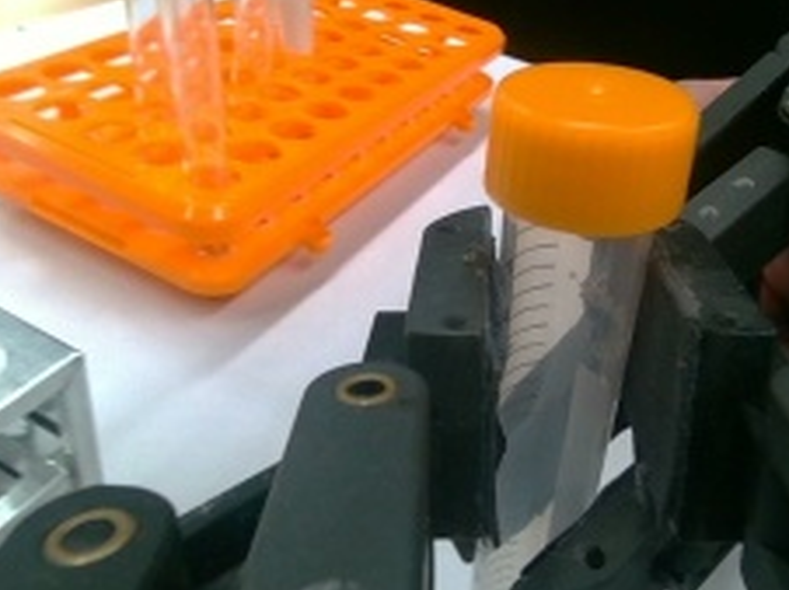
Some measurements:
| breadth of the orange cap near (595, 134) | 21 mm |
